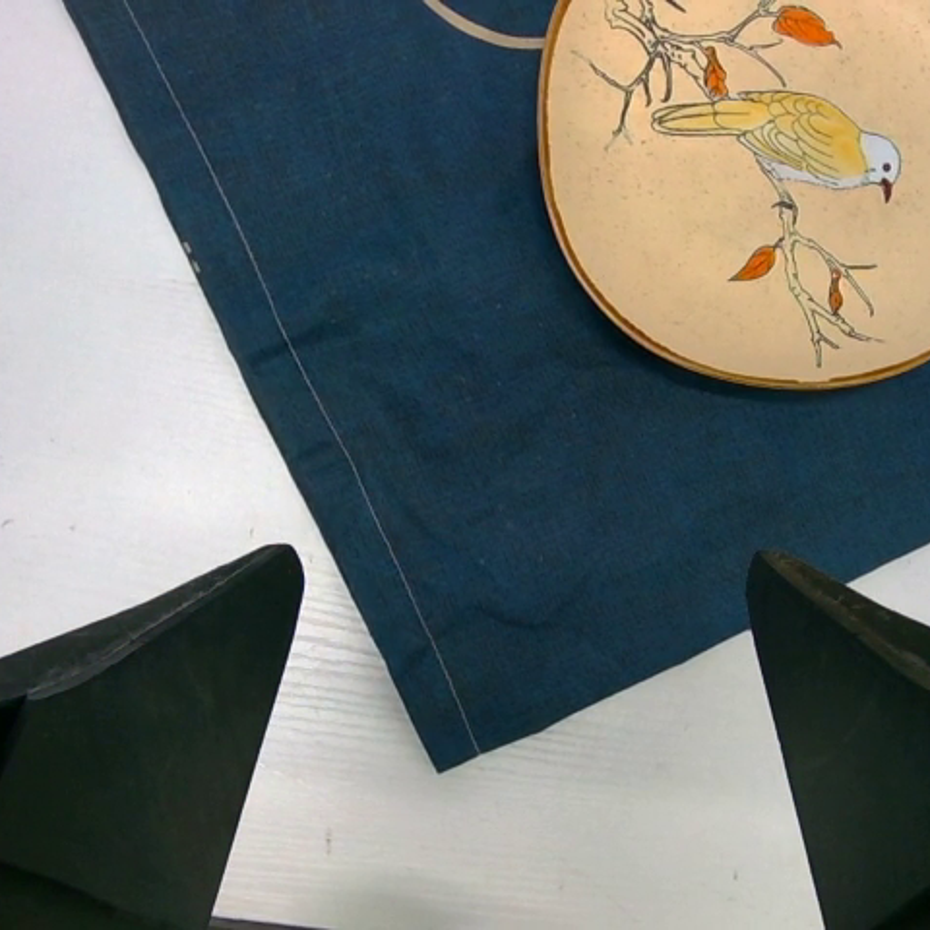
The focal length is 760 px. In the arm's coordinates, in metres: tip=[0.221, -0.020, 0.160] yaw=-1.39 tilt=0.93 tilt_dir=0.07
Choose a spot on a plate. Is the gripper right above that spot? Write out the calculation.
Plate: pixel (793, 175)
Where the gripper would land: (486, 534)
Error right in the image ≈ 0.121 m
Error up in the image ≈ 0.145 m
Image right, in the arm's axes = (cos(yaw), sin(yaw)) = (cos(-1.39), sin(-1.39)) = (0.180, -0.984)
Image up, in the arm's axes = (-sin(yaw), cos(yaw)) = (0.984, 0.180)
Move = error right × image right + error up × image up = 0.121 × (0.180, -0.984) + 0.145 × (0.984, 0.180) = (0.164, -0.093) m
New position = tip + move = (0.221, -0.020) + (0.164, -0.093) = (0.385, -0.113) m
Length of the move = √(0.164² + (-0.093)²) = 0.189 m
Lined up (within 0.02 m)? 0.189 ≥ 0.02, so no
